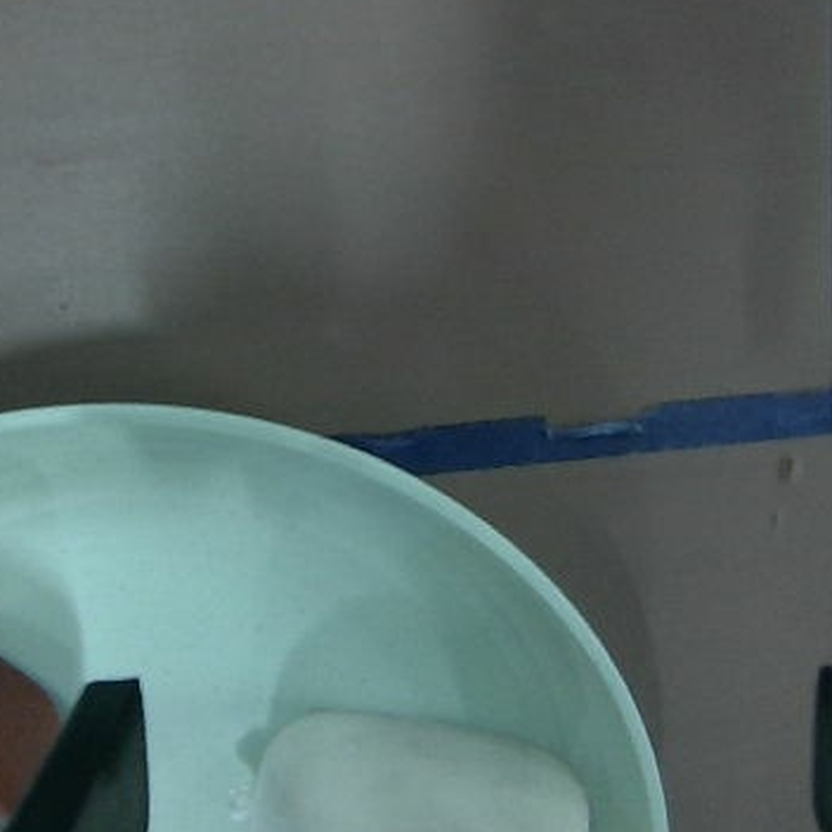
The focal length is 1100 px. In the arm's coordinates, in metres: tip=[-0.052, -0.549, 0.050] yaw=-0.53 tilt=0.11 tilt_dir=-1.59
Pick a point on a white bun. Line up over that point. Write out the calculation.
White bun: pixel (429, 809)
Going straight down, the gripper lands at: (442, 569)
Gap right in the image ≈ -0.005 m
Gap up in the image ≈ -0.038 m
Image right, in the arm's axes = (cos(yaw), sin(yaw)) = (cos(-0.53), sin(-0.53)) = (0.863, -0.506)
Image up, in the arm's axes = (-sin(yaw), cos(yaw)) = (0.506, 0.863)
Move = gap right × image right + gap up × image up = -0.005 × (0.863, -0.506) + (-0.038) × (0.506, 0.863) = (-0.024, -0.030) m
New position = tip + move = (-0.052, -0.549) + (-0.024, -0.030) = (-0.076, -0.579) m
Length of the move = √((-0.024)² + (-0.030)²) = 0.038 m
Lined up already (within 0.02 m)? 0.038 ≥ 0.02, so no
